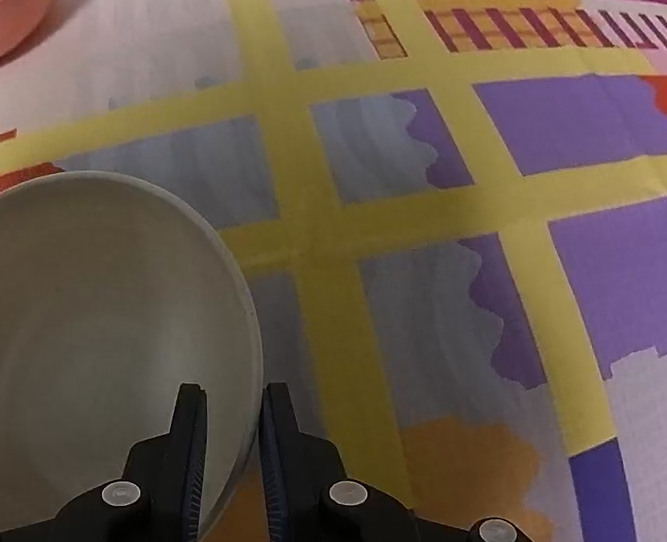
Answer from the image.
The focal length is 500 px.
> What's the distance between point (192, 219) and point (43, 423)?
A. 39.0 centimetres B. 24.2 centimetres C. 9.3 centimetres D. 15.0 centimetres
C. 9.3 centimetres
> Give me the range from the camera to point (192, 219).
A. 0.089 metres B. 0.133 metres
B. 0.133 metres
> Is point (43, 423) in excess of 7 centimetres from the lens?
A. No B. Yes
B. Yes
